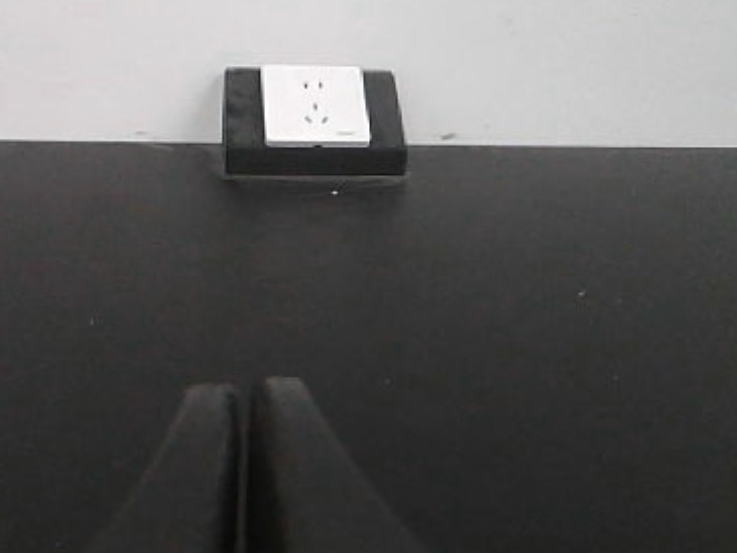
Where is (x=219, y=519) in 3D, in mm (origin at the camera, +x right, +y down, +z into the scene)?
(-13, 21, 87)

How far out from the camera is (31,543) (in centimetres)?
37.9

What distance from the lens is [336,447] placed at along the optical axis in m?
0.097

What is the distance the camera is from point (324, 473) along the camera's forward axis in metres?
0.095

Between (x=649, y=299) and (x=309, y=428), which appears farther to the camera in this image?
(x=649, y=299)

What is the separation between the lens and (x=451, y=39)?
860 millimetres

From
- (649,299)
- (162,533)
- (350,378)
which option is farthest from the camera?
(649,299)

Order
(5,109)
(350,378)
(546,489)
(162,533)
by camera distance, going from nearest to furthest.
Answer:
1. (162,533)
2. (546,489)
3. (350,378)
4. (5,109)

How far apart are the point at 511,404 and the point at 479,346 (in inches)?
2.33

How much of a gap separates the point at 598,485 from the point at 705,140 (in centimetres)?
57.2

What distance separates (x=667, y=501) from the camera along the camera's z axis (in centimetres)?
44.6

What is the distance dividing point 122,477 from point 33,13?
50.8cm

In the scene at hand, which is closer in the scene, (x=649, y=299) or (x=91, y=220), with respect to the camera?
(x=649, y=299)

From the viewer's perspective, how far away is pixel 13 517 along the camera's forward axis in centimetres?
39.1

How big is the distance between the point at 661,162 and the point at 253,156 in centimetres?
35.7

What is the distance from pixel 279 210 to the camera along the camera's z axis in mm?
719

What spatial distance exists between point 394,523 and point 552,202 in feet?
2.330

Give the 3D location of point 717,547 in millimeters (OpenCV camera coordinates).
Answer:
(135, 105, 422)

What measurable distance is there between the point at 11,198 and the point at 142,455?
338 millimetres

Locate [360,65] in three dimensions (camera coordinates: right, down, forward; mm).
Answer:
(-6, -183, 857)

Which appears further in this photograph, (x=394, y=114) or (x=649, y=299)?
(x=394, y=114)

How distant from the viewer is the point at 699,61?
90.8 centimetres

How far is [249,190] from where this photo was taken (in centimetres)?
75.5
